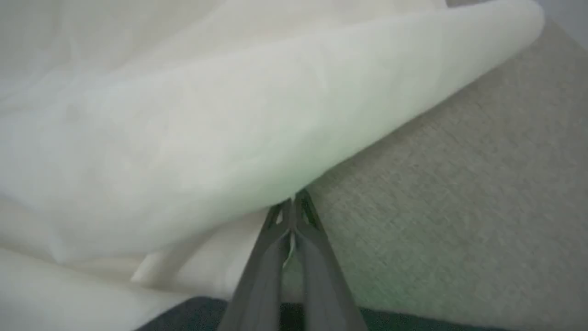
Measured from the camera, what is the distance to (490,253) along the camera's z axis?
104mm

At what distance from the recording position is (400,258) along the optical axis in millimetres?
97

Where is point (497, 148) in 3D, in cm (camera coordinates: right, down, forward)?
(10.6, -0.9, 11.4)

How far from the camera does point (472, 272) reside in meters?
0.102

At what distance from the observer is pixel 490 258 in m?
0.103

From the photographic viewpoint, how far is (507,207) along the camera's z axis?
109 mm

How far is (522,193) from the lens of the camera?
11.2 centimetres

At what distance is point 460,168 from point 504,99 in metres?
0.054

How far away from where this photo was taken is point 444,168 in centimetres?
10.7

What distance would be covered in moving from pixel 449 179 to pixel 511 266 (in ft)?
0.169

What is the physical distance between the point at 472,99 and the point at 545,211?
7.0cm

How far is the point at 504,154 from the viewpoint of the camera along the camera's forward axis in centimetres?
11.4

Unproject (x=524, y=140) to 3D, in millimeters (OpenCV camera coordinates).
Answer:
(126, -14, 118)

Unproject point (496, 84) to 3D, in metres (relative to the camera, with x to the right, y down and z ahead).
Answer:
(0.114, -0.045, 0.122)

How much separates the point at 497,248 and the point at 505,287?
0.019m

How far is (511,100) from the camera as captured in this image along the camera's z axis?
0.401 ft

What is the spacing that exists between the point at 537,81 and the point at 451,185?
9.6 cm

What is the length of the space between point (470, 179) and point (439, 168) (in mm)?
17
